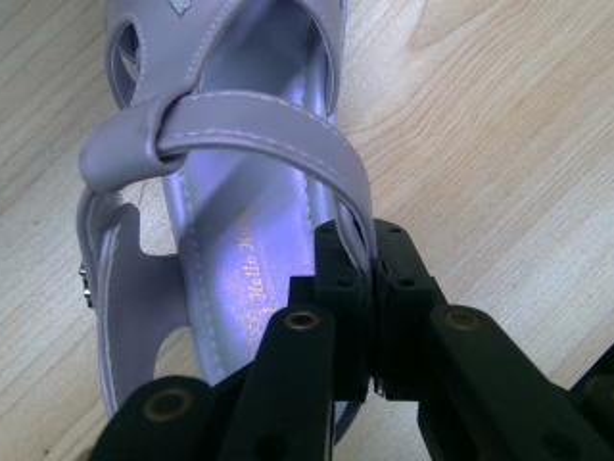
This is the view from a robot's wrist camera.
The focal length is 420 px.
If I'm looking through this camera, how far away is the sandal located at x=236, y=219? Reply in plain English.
13 centimetres.
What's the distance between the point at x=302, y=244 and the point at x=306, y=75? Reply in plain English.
Just about 6 centimetres.
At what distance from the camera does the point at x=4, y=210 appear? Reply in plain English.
Its depth is about 14 centimetres.
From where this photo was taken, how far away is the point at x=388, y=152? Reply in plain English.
15 centimetres or so.
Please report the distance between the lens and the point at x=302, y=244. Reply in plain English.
Roughly 13 centimetres from the viewpoint.
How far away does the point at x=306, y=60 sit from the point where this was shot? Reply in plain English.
13 centimetres, roughly.
